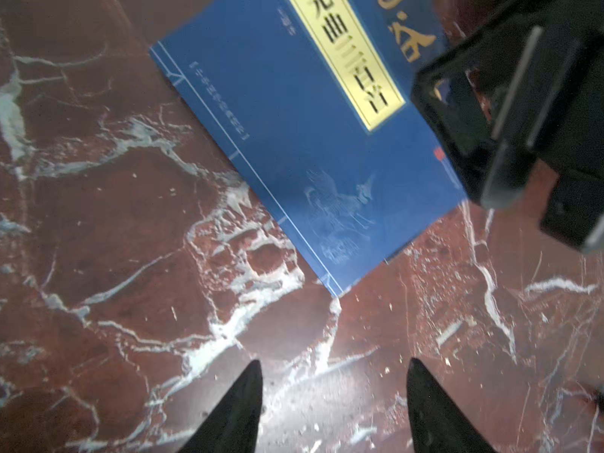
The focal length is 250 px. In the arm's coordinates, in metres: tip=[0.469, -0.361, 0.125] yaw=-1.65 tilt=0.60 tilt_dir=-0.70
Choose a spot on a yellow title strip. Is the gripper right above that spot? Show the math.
Yellow title strip: at (333, 25)
Where the gripper would land: (284, 300)
Error right in the picture ~ 0.023 m
Error up in the picture ~ 0.167 m
Picture right, in the arm's axes = (cos(yaw), sin(yaw)) = (cos(-1.65), sin(-1.65)) = (-0.079, -0.997)
Picture up, in the arm's axes = (-sin(yaw), cos(yaw)) = (0.997, -0.079)
Move = error right * picture right + error up * picture up = 0.023 * (-0.079, -0.997) + 0.167 * (0.997, -0.079) = (0.165, -0.036) m
Target = tip + move = (0.469, -0.361) + (0.165, -0.036) = (0.634, -0.397) m
Distance to move = sqrt(0.165**2 + (-0.036)**2) = 0.169 m
Lined up (within 0.02 m)? 0.169 >= 0.02, so no
